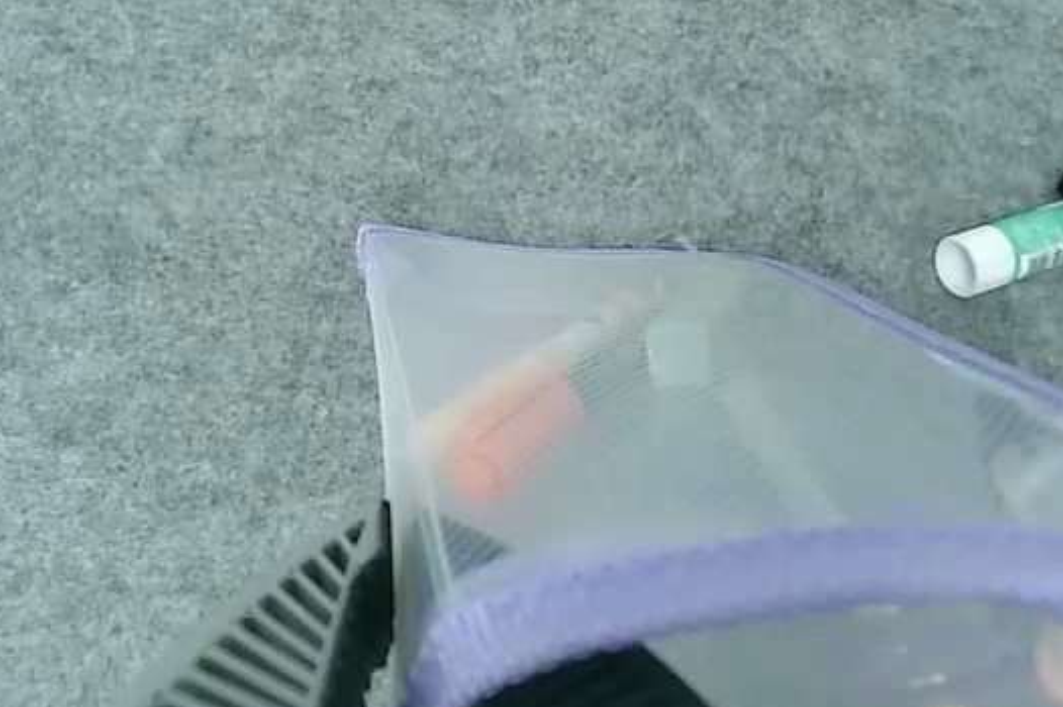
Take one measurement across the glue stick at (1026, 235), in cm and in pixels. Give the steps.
True size ≈ 1.9 cm
Edges: (1020, 215), (1039, 272)
Size in the image = √((1039 − 1020)² + (272 − 215)²) = 60 px
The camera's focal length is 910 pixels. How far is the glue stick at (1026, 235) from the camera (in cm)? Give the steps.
Distance = focal length × true size / size in the image = 910 × 1.9 / 60 = 28.8 cm
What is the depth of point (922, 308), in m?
0.292
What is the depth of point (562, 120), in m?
0.304
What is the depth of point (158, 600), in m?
0.266
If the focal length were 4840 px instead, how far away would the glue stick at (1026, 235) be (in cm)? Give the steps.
Distance = focal length × true size / size in the image = 4840 × 1.9 / 60 = 153.3 cm
